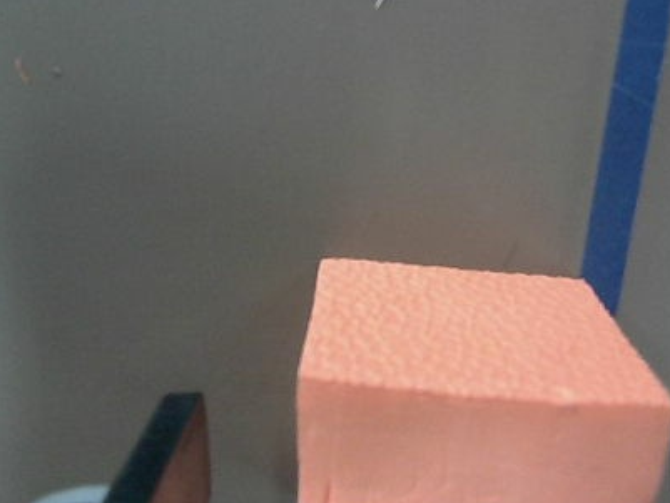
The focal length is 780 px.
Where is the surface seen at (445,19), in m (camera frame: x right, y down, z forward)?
(0.023, -0.048, 0.159)

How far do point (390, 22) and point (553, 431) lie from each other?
89mm

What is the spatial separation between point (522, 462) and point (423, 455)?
0.015 meters

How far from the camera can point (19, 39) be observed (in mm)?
166

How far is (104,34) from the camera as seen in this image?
0.539ft

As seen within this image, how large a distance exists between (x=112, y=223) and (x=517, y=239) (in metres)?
0.090

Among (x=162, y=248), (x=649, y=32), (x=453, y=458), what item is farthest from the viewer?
(x=162, y=248)

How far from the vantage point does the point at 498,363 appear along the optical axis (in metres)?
0.127

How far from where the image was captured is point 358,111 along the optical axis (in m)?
0.166

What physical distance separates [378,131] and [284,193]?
0.97 inches

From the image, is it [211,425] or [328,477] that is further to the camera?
[211,425]

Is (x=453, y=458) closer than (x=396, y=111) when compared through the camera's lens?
Yes

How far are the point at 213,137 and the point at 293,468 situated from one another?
8.2 centimetres

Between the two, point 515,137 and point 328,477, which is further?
point 515,137

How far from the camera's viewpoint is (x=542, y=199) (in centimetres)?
16.9

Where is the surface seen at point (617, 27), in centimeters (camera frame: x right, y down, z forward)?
(5.9, -4.7, 15.8)

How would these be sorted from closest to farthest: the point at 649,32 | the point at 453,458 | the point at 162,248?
1. the point at 453,458
2. the point at 649,32
3. the point at 162,248

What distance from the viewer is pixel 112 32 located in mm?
164

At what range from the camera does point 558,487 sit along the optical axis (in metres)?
0.121

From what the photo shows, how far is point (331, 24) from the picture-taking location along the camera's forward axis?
161 mm

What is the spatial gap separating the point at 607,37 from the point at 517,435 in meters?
0.088

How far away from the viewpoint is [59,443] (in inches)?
7.63

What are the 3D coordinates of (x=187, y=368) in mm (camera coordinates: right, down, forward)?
(-34, 27, 186)
